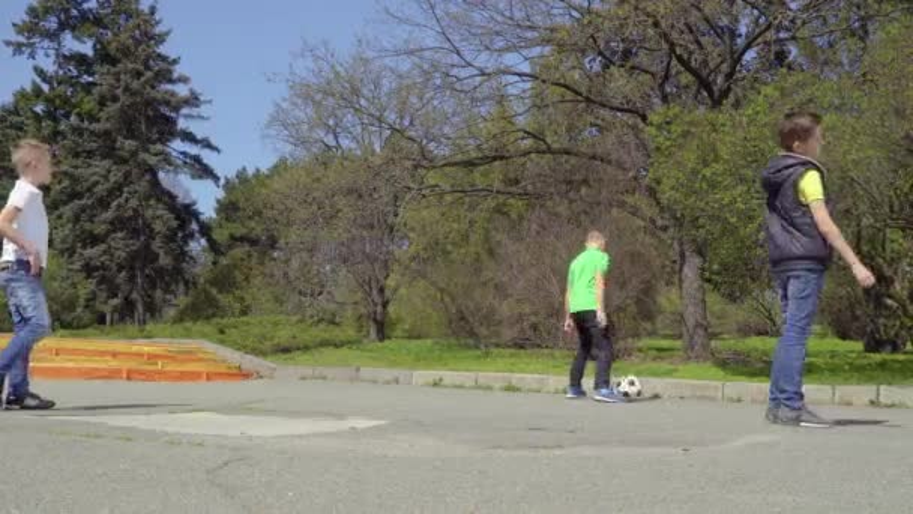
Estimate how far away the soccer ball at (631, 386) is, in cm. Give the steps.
Edges: (615, 386), (642, 386)
Real span ≈ 28.1 cm
Apparent span = 642 - 615 = 27 px
Focal length ≈ 990 px
Distance = focal length * real span / apparent span = 990 * 28.1 / 27 = 1030.3 cm
